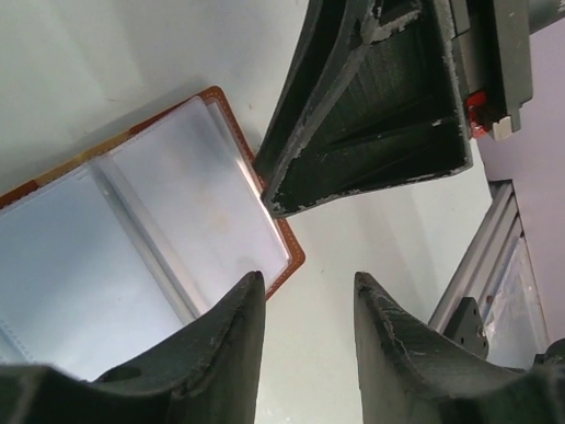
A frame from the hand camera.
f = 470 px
distance camera to the surface at <509, 302> = 0.52m
greater camera distance (the surface at <29, 33>, the surface at <302, 260>) = the surface at <302, 260>
extra camera distance the surface at <223, 23> compared to the surface at <33, 64> = 0.07m
the surface at <412, 111> camera depth = 0.16m
distance between the surface at <29, 33> and the surface at <412, 111> = 0.14m
